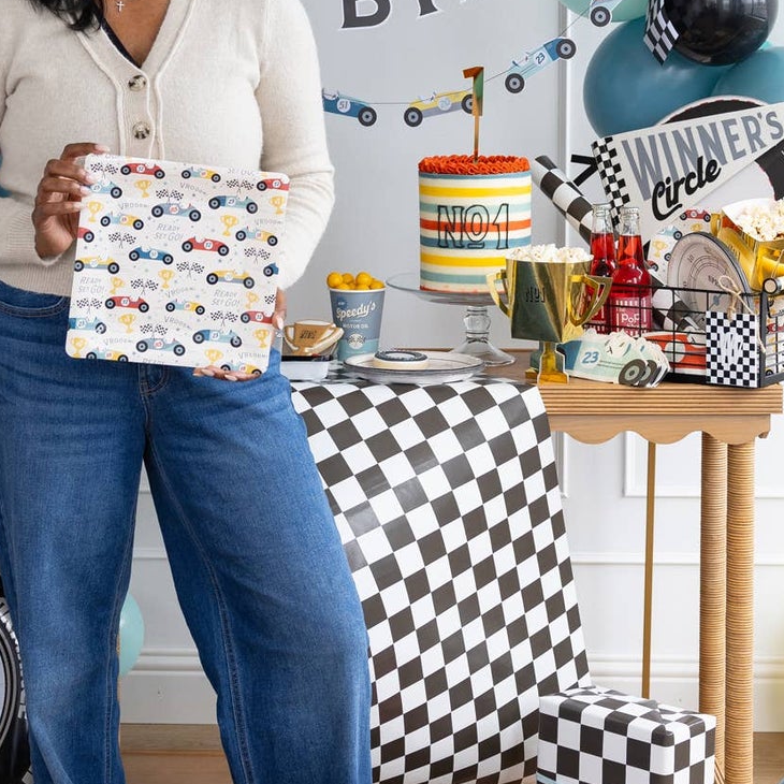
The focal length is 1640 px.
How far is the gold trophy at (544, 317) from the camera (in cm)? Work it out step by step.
Endpoints: (549, 248), (549, 379)
Physical size ≈ 18.5 cm
Size in the image = 379 - 248 = 131 px
Depth = focal length × physical size / size in the image = 1640 × 18.5 / 131 = 231.6 cm
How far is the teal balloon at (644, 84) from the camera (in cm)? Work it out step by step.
Endpoints: (595, 134), (722, 67)
Physical size ≈ 21.1 cm
Size in the image = √((722 - 595)² + (134 - 67)²) = 144 px
Depth = focal length × physical size / size in the image = 1640 × 21.1 / 144 = 240.3 cm
